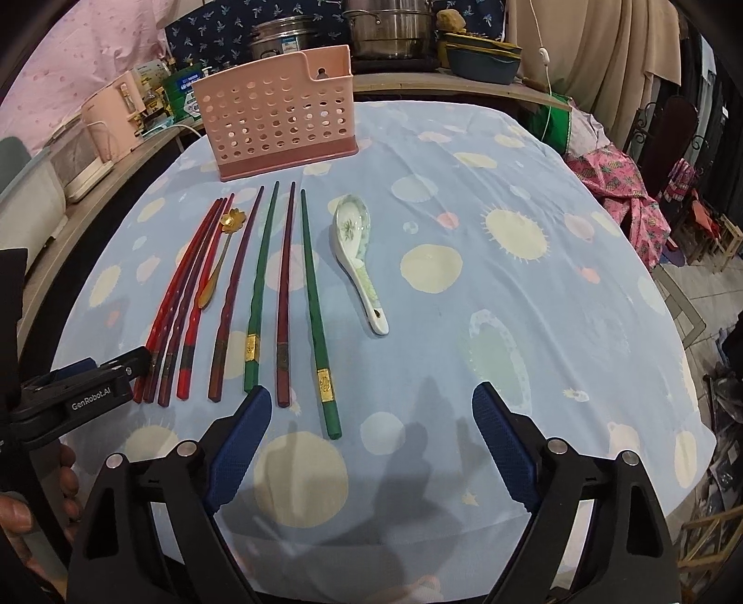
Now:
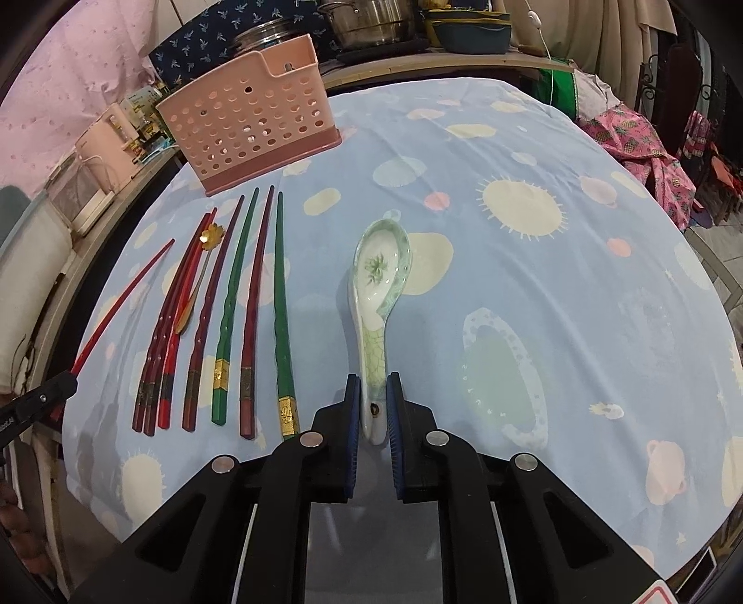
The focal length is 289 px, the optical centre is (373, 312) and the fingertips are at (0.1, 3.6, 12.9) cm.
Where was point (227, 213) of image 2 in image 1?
[246, 200]
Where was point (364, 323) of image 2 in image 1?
[391, 312]
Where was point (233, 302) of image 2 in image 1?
[262, 284]
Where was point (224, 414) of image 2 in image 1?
[256, 384]
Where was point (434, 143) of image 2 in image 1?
[443, 167]
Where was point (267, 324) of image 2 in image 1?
[300, 306]
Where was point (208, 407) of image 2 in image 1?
[238, 377]
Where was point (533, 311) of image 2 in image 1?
[521, 315]
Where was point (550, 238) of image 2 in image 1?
[536, 262]
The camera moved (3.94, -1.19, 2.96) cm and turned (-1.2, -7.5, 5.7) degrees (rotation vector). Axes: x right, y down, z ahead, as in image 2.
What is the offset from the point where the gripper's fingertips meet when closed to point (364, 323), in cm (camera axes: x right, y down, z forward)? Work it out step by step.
Same point in image 1: (391, 312)
Lens distortion: small
With the camera's turn undone = (391, 312) rotated by (1.2, 7.5, -5.7) degrees = (429, 302)
Disparity in x = 429 - 364 = 65 px
Pixels from centre = 429 - 373 = 56 px
Depth = (focal length × move right - pixels from centre × move ahead) / disparity = (289 × 3.94 - 56 × 2.96) / 65 = (1138.66 - 165.76) / 65 = 972.9 / 65 = 15.0 cm
Right of the camera = (x - centre x) × depth / focal length = (364 - 373) × 15.0 / 289 = -0.5 cm
Down from the camera = (y - centre y) × depth / focal length = (323 - 312) × 15.0 / 289 = 0.6 cm
Offset = (right, down, depth) - fingertips = (-0.5, 0.6, 15.0) - (0.1, 3.6, 12.9) = (-0.6, -3.0, 2.1) cm
Between the fingers? no
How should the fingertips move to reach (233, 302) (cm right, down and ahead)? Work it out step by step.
Same point in image 1: (262, 284)
Lens distortion: too large to triangulate
Depth by eye ≈ 18.4 cm
Right of the camera ≈ -9.7 cm
Down from the camera ≈ -0.7 cm
Offset = (right, down, depth) - fingertips = (-9.7, -0.7, 18.4) - (0.1, 3.6, 12.9) = (-9.8, -4.3, 5.5) cm
Between the fingers? no
